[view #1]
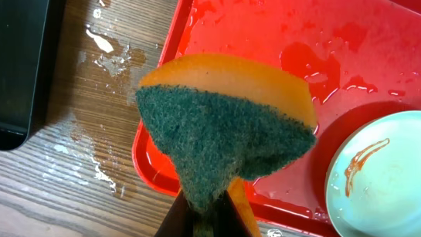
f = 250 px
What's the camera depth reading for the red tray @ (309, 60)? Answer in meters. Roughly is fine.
0.28 metres
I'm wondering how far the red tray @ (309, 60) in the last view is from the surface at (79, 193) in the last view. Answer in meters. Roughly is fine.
0.31 metres
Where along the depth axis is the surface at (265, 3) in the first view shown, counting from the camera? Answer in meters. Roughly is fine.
0.27 metres
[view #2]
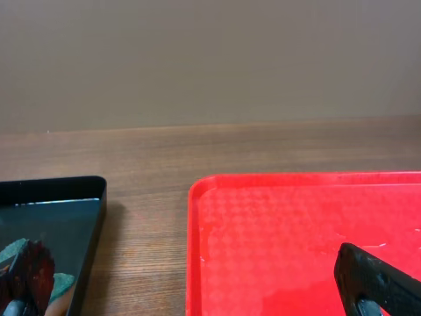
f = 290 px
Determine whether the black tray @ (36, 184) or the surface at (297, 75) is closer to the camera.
the black tray @ (36, 184)
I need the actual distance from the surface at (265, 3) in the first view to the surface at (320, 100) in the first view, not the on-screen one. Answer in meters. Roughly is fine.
0.13 metres
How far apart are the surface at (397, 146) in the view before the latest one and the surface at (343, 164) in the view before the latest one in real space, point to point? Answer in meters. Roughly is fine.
0.07 metres
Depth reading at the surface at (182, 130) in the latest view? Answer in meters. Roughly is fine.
0.59 metres
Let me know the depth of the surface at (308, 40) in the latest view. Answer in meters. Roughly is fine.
0.57 metres
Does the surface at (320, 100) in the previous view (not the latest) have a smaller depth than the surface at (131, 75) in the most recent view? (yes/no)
yes
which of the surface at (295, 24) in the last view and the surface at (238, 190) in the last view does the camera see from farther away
the surface at (295, 24) in the last view
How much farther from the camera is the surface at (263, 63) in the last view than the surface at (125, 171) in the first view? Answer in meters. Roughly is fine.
0.28 metres
